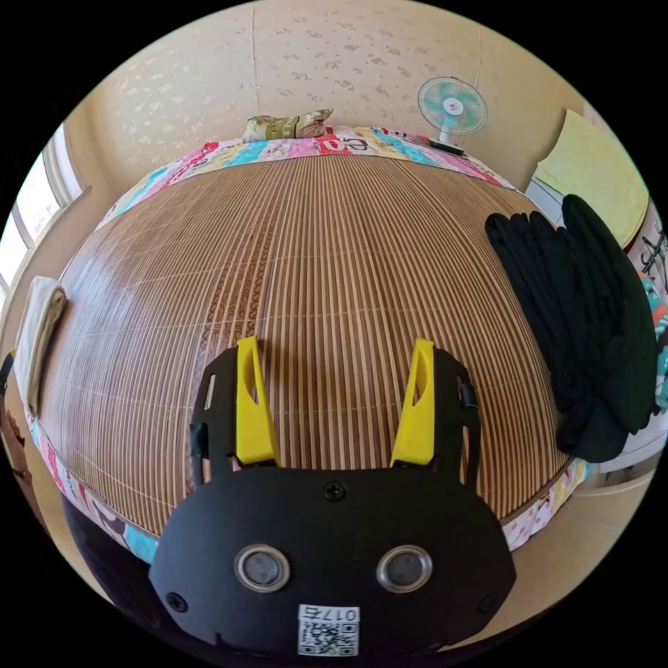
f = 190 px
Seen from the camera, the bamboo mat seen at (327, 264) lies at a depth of 19.0 cm.
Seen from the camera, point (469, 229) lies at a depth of 24.1 cm.
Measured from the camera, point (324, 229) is 21.8 cm away.
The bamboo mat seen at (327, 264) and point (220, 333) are 12.2 cm apart.
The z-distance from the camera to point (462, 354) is 14.9 cm.
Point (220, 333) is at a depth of 15.6 cm.
